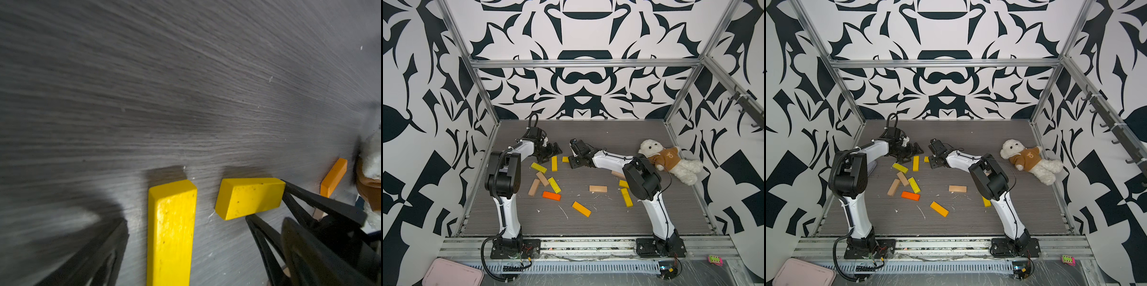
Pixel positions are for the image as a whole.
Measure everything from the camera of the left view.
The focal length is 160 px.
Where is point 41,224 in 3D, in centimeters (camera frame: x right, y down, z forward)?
(-7.1, 3.6, 8.2)

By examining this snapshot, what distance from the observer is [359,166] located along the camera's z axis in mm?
394

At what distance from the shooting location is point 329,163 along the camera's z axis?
295mm

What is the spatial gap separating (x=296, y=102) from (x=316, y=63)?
57 mm

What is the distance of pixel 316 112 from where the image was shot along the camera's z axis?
0.213 meters

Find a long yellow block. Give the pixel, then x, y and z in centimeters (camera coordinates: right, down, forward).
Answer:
(169,230), at (-1.2, 5.1, 10.3)

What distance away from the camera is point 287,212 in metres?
0.232

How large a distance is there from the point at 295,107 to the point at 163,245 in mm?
190

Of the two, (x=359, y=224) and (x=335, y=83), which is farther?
(x=335, y=83)

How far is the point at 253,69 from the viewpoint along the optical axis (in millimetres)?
131

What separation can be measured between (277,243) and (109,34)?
0.578 ft

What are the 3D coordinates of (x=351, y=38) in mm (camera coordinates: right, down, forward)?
(251, -152, 227)

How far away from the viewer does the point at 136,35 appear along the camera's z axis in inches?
3.24

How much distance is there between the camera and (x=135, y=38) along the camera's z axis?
82 millimetres

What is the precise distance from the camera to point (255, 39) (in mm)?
125

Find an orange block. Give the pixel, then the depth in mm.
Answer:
[333,177], 292 mm

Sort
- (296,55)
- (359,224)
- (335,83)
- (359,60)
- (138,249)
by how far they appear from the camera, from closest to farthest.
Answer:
(138,249), (359,224), (296,55), (335,83), (359,60)

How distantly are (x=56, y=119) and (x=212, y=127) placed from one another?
9.1cm

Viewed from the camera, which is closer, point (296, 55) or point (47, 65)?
point (47, 65)
